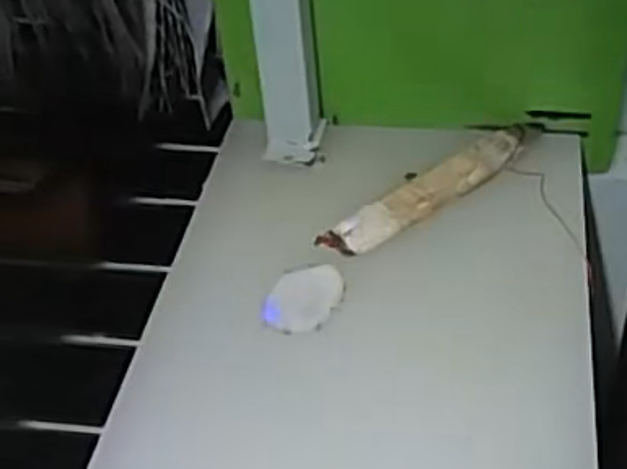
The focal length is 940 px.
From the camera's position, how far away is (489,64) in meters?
0.626

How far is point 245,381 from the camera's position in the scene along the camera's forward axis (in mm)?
491

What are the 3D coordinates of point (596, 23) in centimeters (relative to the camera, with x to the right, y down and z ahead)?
(18.5, -13.8, 60.1)

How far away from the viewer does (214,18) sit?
0.616 meters

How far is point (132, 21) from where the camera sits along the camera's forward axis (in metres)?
0.633

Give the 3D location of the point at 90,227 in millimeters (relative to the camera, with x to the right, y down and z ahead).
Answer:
(-155, -5, 671)

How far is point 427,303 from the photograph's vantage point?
516 millimetres

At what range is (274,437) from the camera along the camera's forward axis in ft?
1.530

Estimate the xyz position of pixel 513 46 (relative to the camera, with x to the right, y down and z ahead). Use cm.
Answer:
(13.3, -12.5, 61.6)

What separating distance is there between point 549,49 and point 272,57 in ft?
0.606

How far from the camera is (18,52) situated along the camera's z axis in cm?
65.6

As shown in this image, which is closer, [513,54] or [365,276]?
[365,276]

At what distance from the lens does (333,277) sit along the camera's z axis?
0.531 meters

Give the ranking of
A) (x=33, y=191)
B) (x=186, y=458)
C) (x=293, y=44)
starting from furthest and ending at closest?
(x=33, y=191), (x=293, y=44), (x=186, y=458)

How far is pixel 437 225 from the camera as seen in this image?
55.3 cm

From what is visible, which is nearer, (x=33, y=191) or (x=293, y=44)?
(x=293, y=44)

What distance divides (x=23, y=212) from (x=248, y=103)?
0.555 feet

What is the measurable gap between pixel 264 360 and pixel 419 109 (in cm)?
23.4

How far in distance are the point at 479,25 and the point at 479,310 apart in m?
0.202

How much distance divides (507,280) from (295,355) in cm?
12.6

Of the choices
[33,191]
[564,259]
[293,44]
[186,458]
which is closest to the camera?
[186,458]

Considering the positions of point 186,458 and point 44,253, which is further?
point 44,253

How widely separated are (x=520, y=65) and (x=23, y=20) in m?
0.334
